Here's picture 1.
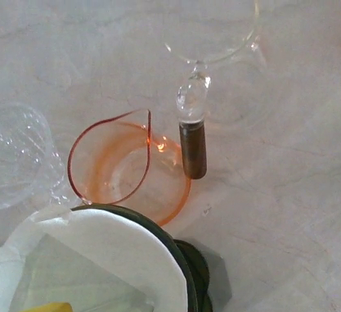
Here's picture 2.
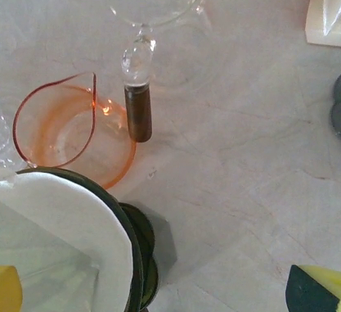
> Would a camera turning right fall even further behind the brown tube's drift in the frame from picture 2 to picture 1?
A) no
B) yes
A
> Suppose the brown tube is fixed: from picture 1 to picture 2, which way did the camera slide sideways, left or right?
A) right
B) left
A
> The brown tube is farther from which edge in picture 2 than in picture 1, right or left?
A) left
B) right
B
